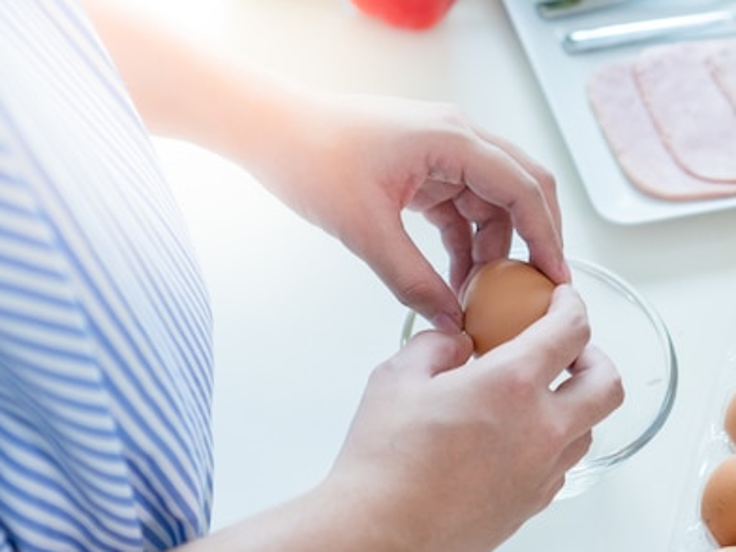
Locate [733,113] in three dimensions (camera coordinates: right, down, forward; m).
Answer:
(0.29, -0.13, 1.07)

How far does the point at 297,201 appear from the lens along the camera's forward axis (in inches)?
31.4

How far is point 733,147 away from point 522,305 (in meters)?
0.36

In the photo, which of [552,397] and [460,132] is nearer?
[552,397]

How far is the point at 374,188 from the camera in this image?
2.51 ft

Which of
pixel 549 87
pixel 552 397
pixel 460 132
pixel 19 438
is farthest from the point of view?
pixel 549 87

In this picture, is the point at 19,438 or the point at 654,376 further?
the point at 654,376

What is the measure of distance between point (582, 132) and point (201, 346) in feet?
1.70

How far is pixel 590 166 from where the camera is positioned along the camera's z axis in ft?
3.40

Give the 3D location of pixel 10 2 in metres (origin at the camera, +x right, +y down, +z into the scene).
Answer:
(-0.15, -0.11, 0.56)

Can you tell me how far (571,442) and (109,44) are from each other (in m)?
0.35

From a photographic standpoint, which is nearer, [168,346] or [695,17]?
[168,346]

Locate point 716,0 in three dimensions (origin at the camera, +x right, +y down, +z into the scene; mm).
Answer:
(306, -242, 1183)

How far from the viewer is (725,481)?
780mm

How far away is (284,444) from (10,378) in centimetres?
37

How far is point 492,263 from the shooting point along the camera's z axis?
0.79 meters

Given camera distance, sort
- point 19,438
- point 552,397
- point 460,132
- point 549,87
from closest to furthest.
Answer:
point 19,438 → point 552,397 → point 460,132 → point 549,87

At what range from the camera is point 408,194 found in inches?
30.6

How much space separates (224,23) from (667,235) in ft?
1.43

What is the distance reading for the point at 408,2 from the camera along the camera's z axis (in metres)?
1.15

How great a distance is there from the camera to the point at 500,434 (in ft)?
2.01

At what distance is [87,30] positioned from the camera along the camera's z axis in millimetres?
612

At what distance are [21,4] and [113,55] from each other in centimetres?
22
